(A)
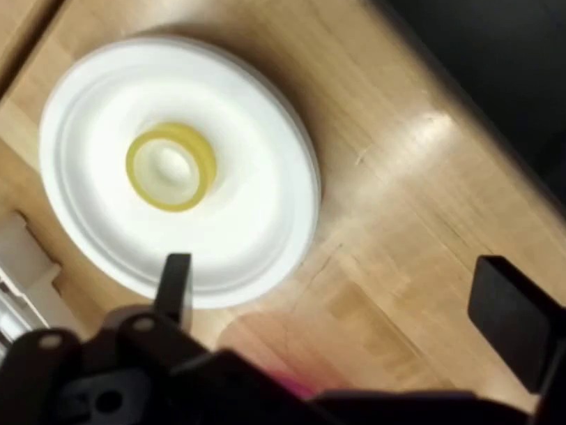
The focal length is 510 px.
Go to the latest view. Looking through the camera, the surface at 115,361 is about 106 mm away.
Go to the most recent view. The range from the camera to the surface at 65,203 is 280 mm.
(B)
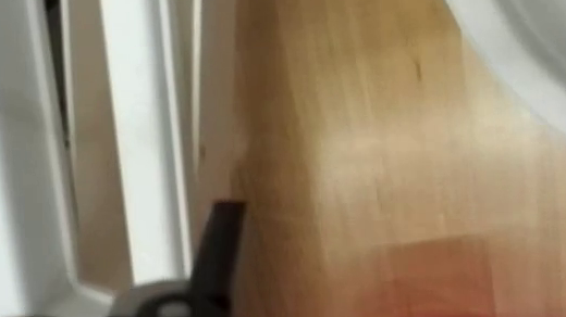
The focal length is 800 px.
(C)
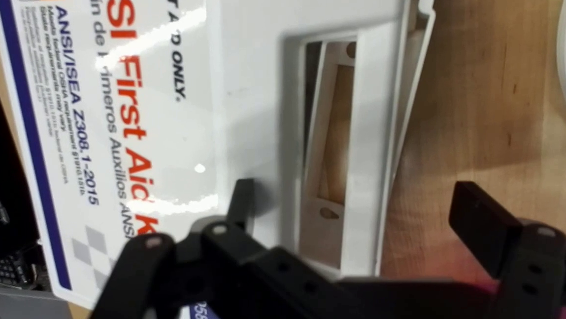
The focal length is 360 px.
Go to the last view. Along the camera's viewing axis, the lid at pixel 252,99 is 149 mm out.
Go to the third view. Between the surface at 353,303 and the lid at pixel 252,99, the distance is 96 mm.
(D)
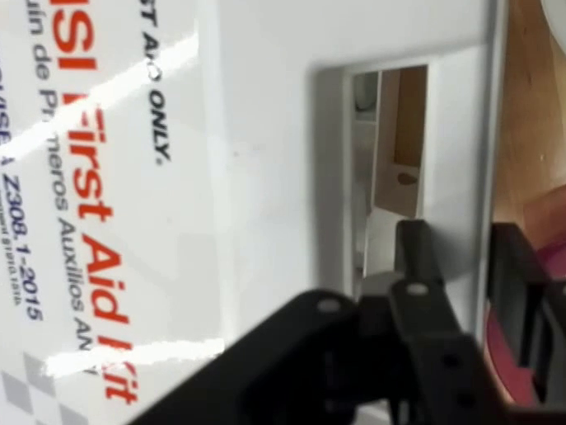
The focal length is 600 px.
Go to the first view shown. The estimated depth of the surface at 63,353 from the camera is 98 mm.
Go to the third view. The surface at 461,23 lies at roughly 166 mm from the camera.
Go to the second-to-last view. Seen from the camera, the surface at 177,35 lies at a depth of 151 mm.
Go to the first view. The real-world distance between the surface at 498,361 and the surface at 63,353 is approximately 263 mm.
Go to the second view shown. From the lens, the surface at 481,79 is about 212 mm away.
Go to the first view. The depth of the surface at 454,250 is 270 mm.
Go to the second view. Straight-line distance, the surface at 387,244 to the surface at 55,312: 98 mm.
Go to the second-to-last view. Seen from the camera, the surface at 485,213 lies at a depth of 132 mm.
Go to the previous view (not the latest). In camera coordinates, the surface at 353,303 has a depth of 76 mm.
